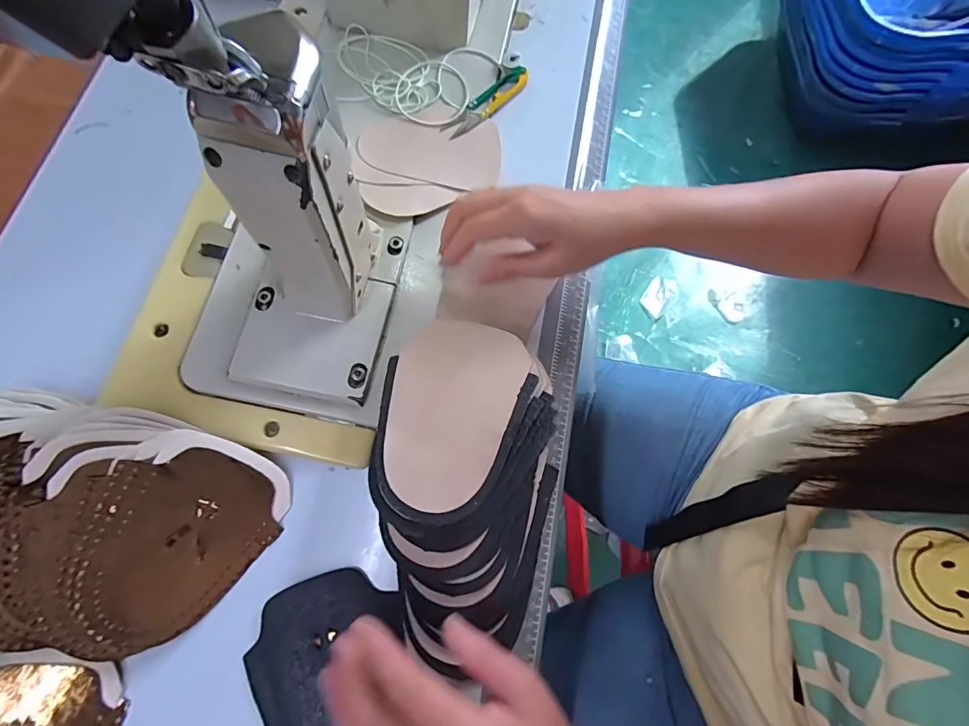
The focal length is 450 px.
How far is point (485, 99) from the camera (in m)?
0.415
